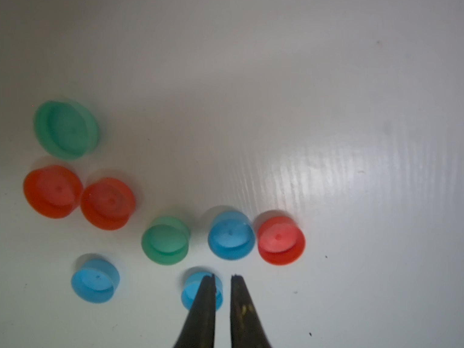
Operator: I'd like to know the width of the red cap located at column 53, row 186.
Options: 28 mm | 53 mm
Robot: 28 mm
